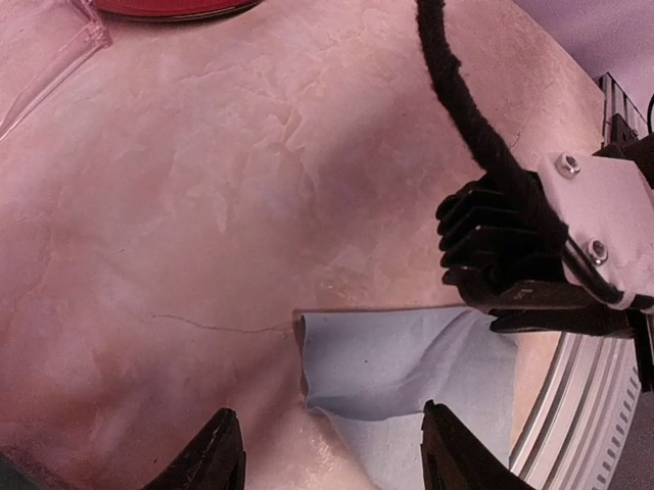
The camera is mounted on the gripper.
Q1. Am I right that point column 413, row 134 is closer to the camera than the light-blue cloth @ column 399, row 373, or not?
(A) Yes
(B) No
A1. (B) No

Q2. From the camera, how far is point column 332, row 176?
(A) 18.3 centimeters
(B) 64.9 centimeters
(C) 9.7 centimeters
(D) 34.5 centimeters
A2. (A) 18.3 centimeters

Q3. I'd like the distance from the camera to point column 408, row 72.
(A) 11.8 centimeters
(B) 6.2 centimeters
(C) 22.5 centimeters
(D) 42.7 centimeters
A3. (C) 22.5 centimeters

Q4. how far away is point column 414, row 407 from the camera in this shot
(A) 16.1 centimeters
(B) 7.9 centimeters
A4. (A) 16.1 centimeters

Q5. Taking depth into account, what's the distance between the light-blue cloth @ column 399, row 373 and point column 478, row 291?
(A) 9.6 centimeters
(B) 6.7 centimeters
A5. (A) 9.6 centimeters

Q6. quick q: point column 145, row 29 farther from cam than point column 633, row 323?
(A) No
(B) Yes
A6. (B) Yes

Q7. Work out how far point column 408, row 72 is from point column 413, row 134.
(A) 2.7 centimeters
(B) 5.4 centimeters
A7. (B) 5.4 centimeters

